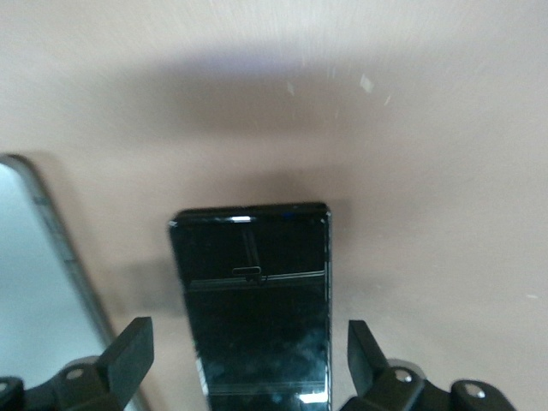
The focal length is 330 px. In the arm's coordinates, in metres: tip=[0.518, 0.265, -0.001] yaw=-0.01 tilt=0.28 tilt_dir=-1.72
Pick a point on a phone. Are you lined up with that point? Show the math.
Phone: pixel (254, 299)
Going straight down, the gripper lands at: (254, 327)
Offset right in the image ≈ 0.002 m
Offset up in the image ≈ 0.025 m
Image right, in the arm's axes = (cos(yaw), sin(yaw)) = (cos(-0.01), sin(-0.01)) = (1.000, -0.010)
Image up, in the arm's axes = (-sin(yaw), cos(yaw)) = (0.010, 1.000)
Move = offset right × image right + offset up × image up = 0.002 × (1.000, -0.010) + 0.025 × (0.010, 1.000) = (0.002, 0.025) m
New position = tip + move = (0.518, 0.265) + (0.002, 0.025) = (0.520, 0.290) m
Length of the move = √(0.002² + 0.025²) = 0.025 m
Lined up (within 0.02 m)? 0.025 ≥ 0.02, so no
